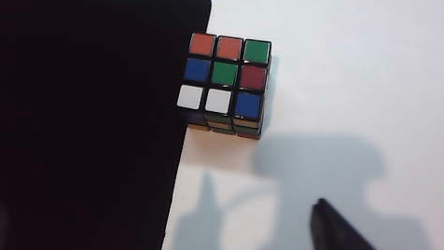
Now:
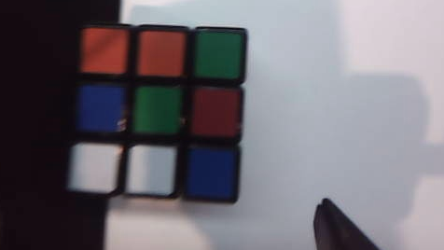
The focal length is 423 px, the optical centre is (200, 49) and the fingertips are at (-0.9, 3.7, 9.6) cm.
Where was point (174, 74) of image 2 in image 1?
[234, 57]
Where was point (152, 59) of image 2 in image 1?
[224, 50]
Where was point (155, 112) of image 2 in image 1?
[223, 74]
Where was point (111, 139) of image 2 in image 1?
[200, 84]
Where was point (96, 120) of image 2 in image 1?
[194, 75]
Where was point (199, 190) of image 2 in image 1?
[241, 114]
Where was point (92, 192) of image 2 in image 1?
[188, 108]
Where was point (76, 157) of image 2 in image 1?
[182, 91]
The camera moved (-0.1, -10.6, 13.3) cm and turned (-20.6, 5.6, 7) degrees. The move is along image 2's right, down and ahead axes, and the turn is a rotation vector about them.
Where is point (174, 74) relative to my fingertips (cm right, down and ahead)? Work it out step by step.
Match in image 1: (234, 57)
Lens distortion: small
Without the rotation = (234, 57) rotated by (20.6, -5.6, -7) degrees = (184, -102)
Disparity in y = -102 - 74 = -176 px
Pixels from centre = -102 - 49 = -151 px
Depth = (focal length * move down - pixels from centre * move ahead) / disparity = (423 * (-10.6) - (-151) * 13.3) / (-176) = (-4483.8 - (-2008.3)) / (-176) = -2475.5 / (-176) = 14.1 cm
Right of the camera = (x - centre x) * depth / focal length = (174 - 200) * 14.1 / 423 = -0.9 cm
Down from the camera = (y - centre y) * depth / focal length = (74 - 49) * 14.1 / 423 = 0.8 cm
Offset = (right, down, depth) - fingertips = (-0.9, 0.8, 14.1) - (-0.9, 3.7, 9.6) = (0.0, -2.9, 4.5) cm
Between the fingers? no
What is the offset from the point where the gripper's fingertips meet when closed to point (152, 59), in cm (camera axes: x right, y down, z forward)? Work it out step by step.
Match in image 1: (224, 50)
Lens distortion: small
Without the rotation = (224, 50) rotated by (20.6, -5.6, -7) degrees = (173, -109)
Disparity in y = -109 - 59 = -168 px
Pixels from centre = -109 - 49 = -158 px
Depth = (focal length * move down - pixels from centre * move ahead) / disparity = (423 * (-10.6) - (-158) * 13.3) / (-168) = (-4483.8 - (-2101.4)) / (-168) = -2382.4 / (-168) = 14.2 cm
Right of the camera = (x - centre x) * depth / focal length = (152 - 200) * 14.2 / 423 = -1.6 cm
Down from the camera = (y - centre y) * depth / focal length = (59 - 49) * 14.2 / 423 = 0.3 cm
Offset = (right, down, depth) - fingertips = (-1.6, 0.3, 14.2) - (-0.9, 3.7, 9.6) = (-0.7, -3.4, 4.6) cm
Between the fingers? no
